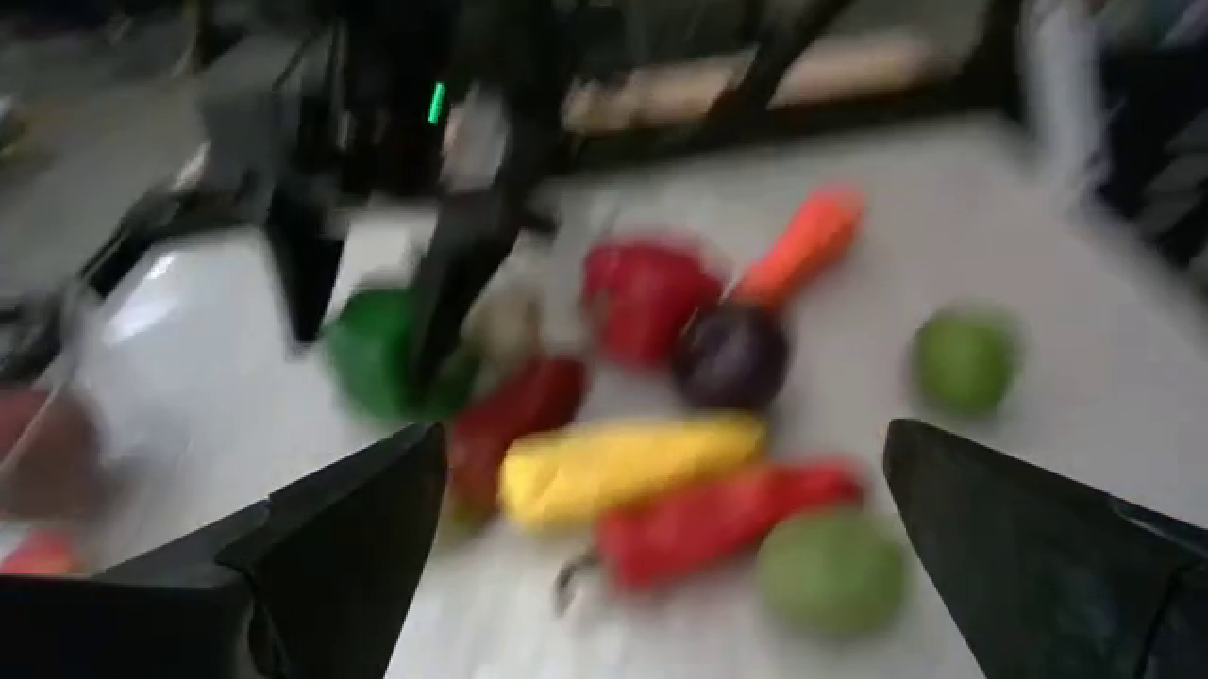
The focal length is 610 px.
Prompt: If you rotated this photo by 180 degrees, would the bell pepper at (367, 336) be the lower of the two, compared with the yellow pepper at (580, 470)?
Response: yes

Prompt: Would pushing the bell pepper at (367, 336) toward the yellow pepper at (580, 470) send it rightward in this image?
Response: yes

Prompt: If the robot collected items in top-down order as shown in the photo, which of the bell pepper at (367, 336) or the yellow pepper at (580, 470) would be collected later?
Response: the yellow pepper

Prompt: Interpolating halfway from the bell pepper at (367, 336) toward the red pepper at (665, 536), is the new point to the left or right of where you started?
Response: right

